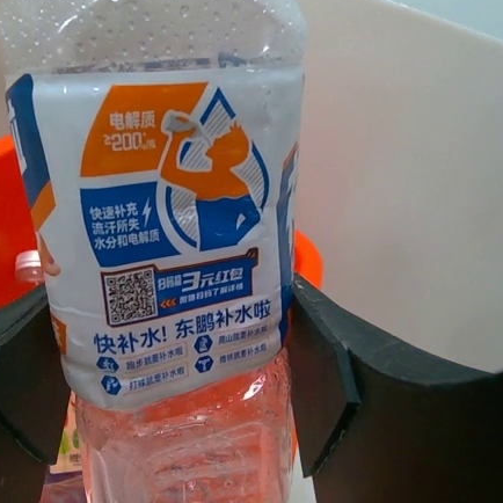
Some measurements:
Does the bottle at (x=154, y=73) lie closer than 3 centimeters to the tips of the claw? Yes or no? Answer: No
